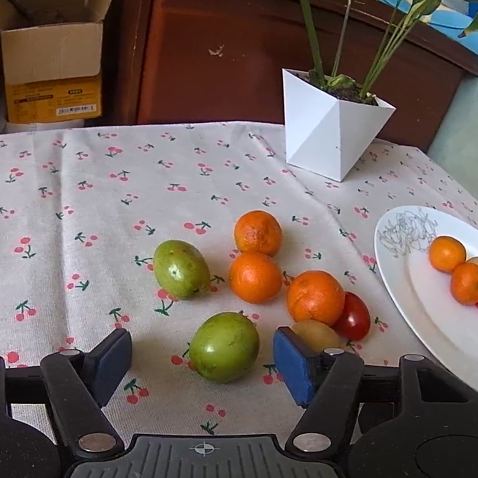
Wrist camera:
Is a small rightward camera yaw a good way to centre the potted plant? yes
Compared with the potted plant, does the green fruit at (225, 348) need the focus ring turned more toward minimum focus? yes
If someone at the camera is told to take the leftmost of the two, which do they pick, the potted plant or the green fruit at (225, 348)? the green fruit
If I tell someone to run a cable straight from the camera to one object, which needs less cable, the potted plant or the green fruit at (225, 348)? the green fruit
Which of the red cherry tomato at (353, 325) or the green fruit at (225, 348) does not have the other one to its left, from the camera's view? the green fruit
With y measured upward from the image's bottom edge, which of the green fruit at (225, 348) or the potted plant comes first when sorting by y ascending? the green fruit
